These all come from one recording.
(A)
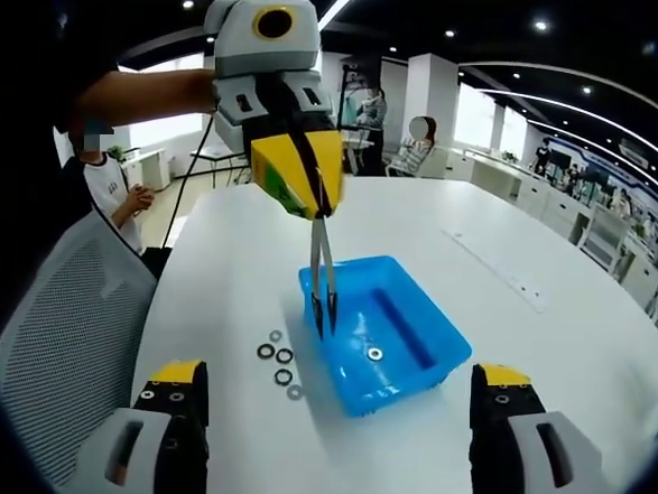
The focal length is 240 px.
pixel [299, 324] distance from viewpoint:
0.263m
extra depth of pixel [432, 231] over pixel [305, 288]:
0.244m
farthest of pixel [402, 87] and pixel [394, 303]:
pixel [402, 87]
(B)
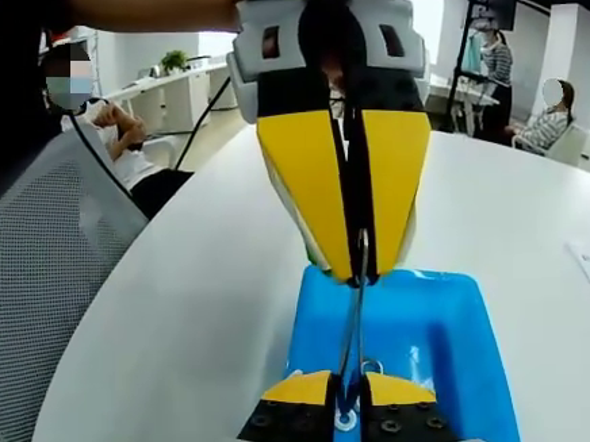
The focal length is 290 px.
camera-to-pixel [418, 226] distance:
0.313m
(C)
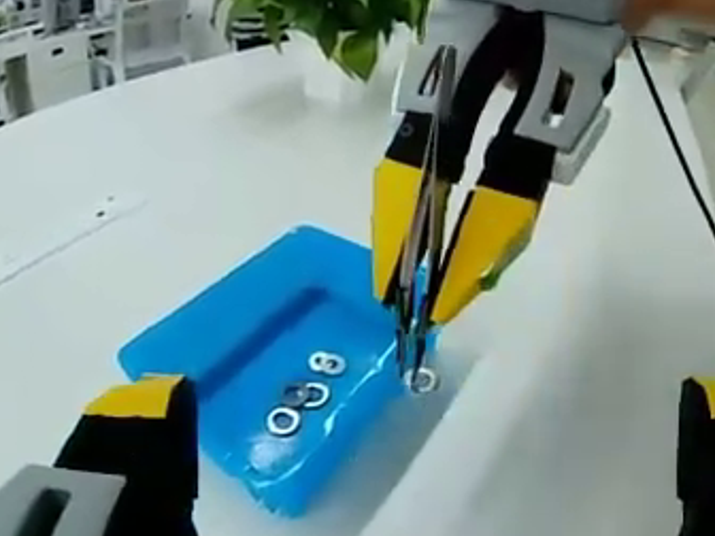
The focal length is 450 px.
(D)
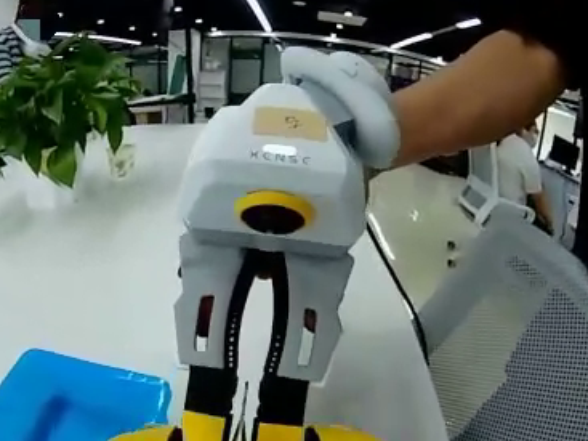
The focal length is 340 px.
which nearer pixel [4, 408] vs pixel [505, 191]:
pixel [4, 408]
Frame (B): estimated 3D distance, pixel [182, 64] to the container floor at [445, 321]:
3.979m
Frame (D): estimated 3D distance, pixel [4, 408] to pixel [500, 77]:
0.439m
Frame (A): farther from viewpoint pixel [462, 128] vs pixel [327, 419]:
pixel [462, 128]
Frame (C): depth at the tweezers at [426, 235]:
0.150m
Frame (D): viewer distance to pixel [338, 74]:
0.119m
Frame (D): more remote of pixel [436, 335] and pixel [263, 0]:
pixel [263, 0]
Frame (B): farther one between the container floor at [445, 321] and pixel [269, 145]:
the container floor at [445, 321]
